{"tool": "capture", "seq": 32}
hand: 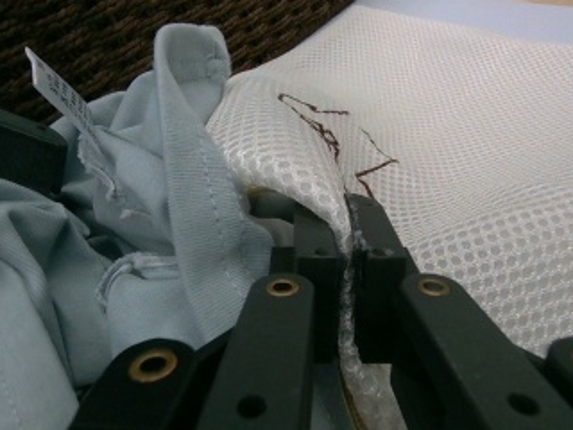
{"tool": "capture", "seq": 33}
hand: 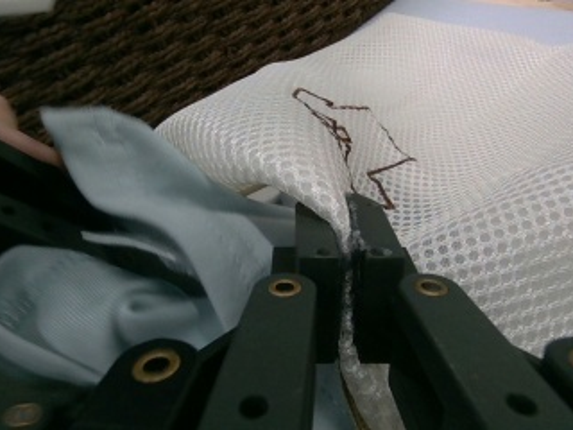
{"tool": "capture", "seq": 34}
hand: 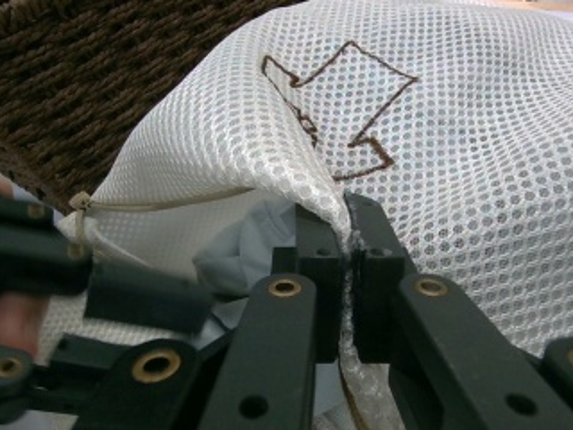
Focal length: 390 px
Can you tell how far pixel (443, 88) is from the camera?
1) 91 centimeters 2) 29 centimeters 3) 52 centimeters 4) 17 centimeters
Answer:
4) 17 centimeters
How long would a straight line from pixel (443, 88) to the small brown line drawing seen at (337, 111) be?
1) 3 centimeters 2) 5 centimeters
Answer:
2) 5 centimeters
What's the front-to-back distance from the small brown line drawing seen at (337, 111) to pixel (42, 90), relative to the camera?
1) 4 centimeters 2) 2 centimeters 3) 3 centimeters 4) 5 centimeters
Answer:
4) 5 centimeters
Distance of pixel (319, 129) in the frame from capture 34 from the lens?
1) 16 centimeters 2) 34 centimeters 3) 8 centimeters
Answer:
1) 16 centimeters
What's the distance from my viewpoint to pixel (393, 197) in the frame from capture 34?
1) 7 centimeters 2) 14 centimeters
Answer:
2) 14 centimeters
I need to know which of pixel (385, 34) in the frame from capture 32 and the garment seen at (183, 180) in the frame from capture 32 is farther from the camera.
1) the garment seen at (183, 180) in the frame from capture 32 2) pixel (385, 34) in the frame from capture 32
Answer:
2) pixel (385, 34) in the frame from capture 32
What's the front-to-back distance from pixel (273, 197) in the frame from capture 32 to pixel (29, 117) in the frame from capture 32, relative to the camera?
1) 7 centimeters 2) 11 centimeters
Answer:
2) 11 centimeters
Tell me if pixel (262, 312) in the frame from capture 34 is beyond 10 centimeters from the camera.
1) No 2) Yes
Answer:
1) No
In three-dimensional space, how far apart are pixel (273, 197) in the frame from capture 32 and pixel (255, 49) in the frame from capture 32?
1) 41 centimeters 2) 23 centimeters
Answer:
2) 23 centimeters
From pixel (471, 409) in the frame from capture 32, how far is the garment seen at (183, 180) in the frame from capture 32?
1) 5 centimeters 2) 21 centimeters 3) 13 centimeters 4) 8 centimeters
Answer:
4) 8 centimeters
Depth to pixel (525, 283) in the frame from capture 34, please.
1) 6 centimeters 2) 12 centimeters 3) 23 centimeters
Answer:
2) 12 centimeters
